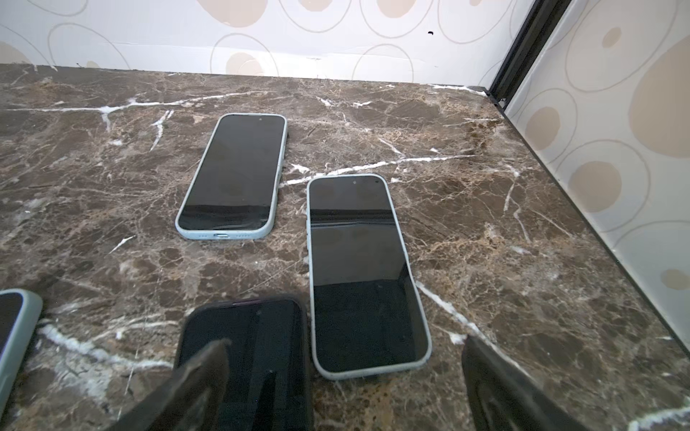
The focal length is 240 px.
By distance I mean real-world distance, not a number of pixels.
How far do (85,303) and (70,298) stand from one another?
0.036 ft

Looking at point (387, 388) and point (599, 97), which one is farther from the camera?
point (599, 97)

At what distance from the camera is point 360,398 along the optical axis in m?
0.139

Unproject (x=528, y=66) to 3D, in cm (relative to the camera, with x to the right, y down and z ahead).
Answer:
(28.1, -21.1, 36.9)

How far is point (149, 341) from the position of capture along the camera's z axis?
147mm

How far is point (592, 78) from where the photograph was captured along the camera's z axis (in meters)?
0.291

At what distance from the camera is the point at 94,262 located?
0.569 ft

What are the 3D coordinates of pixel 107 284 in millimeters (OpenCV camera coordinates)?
(-164, 45, 165)

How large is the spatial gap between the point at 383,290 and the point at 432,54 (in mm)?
370

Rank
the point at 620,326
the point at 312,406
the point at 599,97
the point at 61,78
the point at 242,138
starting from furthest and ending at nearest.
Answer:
the point at 61,78 > the point at 599,97 > the point at 242,138 > the point at 620,326 > the point at 312,406

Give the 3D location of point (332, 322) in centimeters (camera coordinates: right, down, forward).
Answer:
(-0.8, 6.5, 15.3)

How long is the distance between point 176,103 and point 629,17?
1.688ft

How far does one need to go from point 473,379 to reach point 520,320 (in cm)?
11.6

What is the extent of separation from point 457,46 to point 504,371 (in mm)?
432

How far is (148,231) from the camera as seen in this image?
0.626 feet

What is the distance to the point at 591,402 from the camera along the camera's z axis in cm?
14.5

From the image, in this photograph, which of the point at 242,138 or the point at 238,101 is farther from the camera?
the point at 238,101

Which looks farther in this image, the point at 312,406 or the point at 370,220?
the point at 370,220

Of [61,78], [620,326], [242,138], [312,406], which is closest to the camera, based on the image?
[312,406]

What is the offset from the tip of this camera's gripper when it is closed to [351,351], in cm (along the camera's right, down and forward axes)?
(0.5, 2.7, 5.0)

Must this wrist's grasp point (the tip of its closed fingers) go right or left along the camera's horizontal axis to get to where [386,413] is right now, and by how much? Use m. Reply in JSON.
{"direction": "right", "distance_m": 0.024}

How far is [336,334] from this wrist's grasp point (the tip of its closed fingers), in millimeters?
58

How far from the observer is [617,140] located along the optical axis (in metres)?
0.265

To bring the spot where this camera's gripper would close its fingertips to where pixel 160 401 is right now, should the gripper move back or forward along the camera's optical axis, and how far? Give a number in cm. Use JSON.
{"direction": "back", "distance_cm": 3.1}

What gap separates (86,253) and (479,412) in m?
0.257

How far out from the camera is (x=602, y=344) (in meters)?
0.164

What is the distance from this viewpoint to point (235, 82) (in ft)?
1.089
